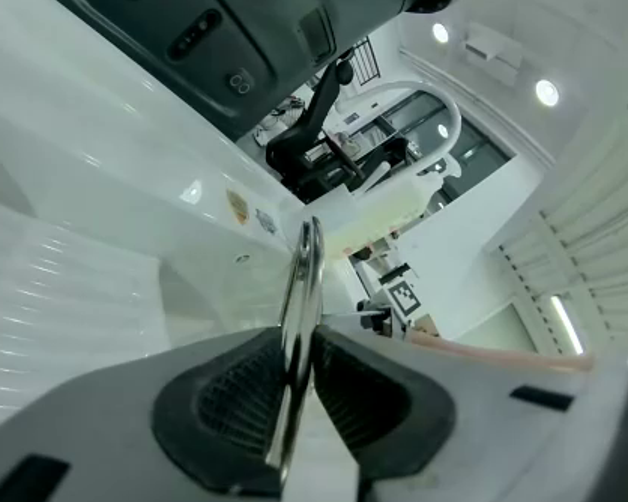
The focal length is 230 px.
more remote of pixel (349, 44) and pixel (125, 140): pixel (349, 44)
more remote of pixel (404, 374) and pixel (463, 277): pixel (463, 277)
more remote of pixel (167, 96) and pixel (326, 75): pixel (326, 75)
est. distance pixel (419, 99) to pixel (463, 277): 447 cm
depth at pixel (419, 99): 480 cm
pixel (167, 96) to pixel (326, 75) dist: 115 cm
